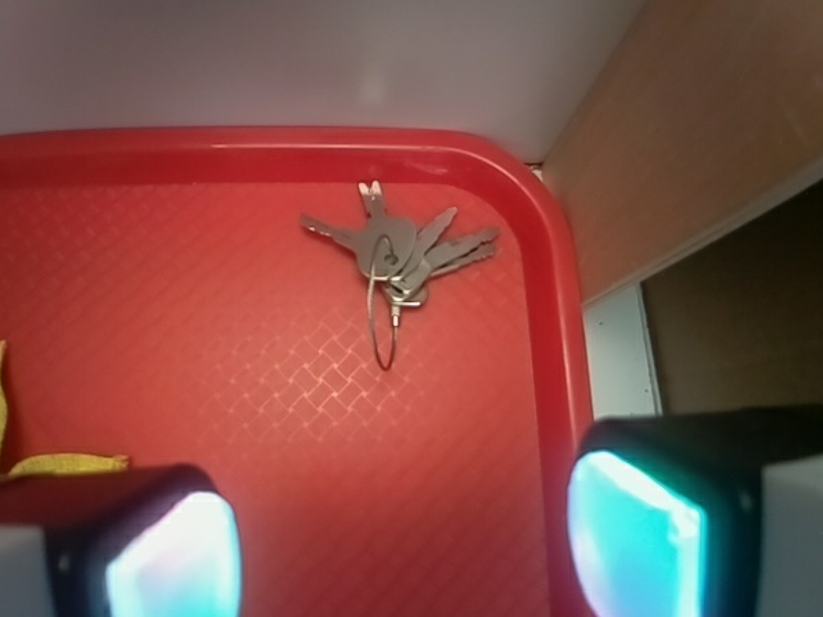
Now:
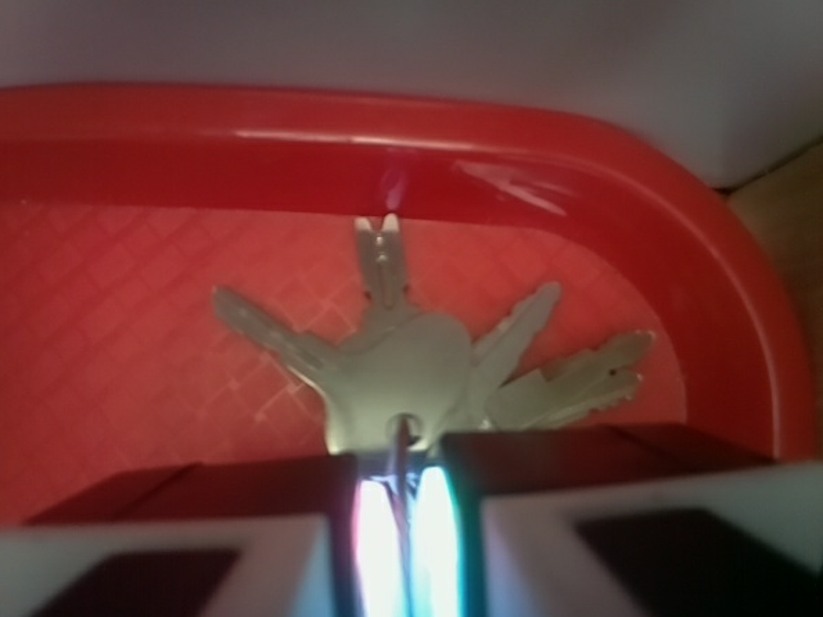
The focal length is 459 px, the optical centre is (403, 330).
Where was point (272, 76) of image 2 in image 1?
[321, 121]
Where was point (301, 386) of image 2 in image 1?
[339, 257]
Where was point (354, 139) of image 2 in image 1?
[357, 145]
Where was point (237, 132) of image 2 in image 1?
[307, 144]
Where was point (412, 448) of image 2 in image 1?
[392, 267]
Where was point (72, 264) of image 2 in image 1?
[224, 210]
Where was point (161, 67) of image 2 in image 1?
[272, 118]
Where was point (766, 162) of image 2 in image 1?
[547, 143]
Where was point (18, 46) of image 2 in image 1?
[207, 106]
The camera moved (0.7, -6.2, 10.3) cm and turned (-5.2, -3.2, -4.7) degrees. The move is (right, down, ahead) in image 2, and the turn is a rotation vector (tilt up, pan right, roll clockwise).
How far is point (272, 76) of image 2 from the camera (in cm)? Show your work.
In image 1: (321, 121)
Lens distortion: small
With the camera's turn undone = (321, 121) rotated by (5.2, 3.2, 4.7) degrees = (364, 65)
Disparity in x = 364 - 272 = 92 px
Pixels from centre = 364 - 403 = -39 px
Depth = (focal length * move right - pixels from centre * move ahead) / disparity = (459 * 0.7 - (-39) * 10.3) / 92 = (321.3 - (-401.7)) / 92 = 723 / 92 = 7.9 cm
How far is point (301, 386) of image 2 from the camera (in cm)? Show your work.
In image 1: (339, 257)
Lens distortion: small
With the camera's turn undone = (339, 257) rotated by (5.2, 3.2, 4.7) degrees = (372, 210)
Disparity in y = 210 - 386 = -176 px
Pixels from centre = 210 - 330 = -120 px
Depth = (focal length * move down - pixels from centre * move ahead) / disparity = (459 * (-6.2) - (-120) * 10.3) / (-176) = (-2845.8 - (-1236)) / (-176) = -1609.8 / (-176) = 9.1 cm
